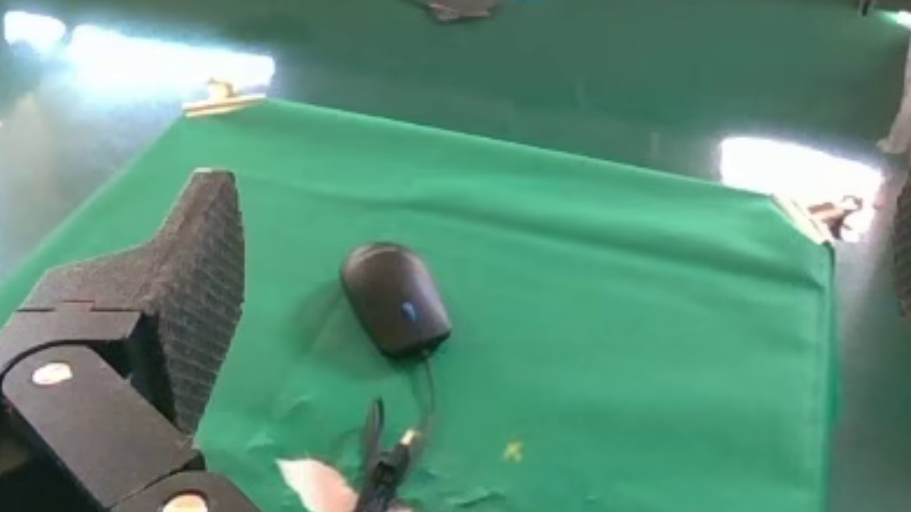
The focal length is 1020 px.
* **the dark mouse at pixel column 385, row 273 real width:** 5.8 cm
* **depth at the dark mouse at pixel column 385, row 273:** 72.1 cm
